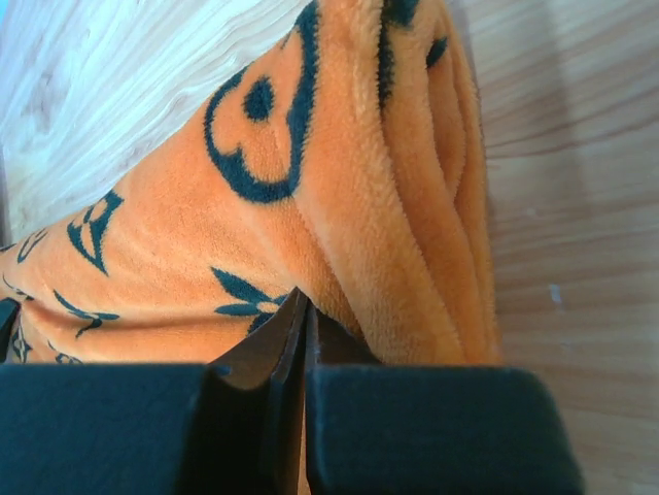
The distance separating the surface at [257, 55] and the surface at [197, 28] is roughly 5.7cm.
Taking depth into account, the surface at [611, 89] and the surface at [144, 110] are 25.1cm apart.
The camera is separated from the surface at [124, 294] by 20.0cm.
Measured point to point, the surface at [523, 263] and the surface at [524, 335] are 2.1cm apart.
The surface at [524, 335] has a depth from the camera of 11.3cm.
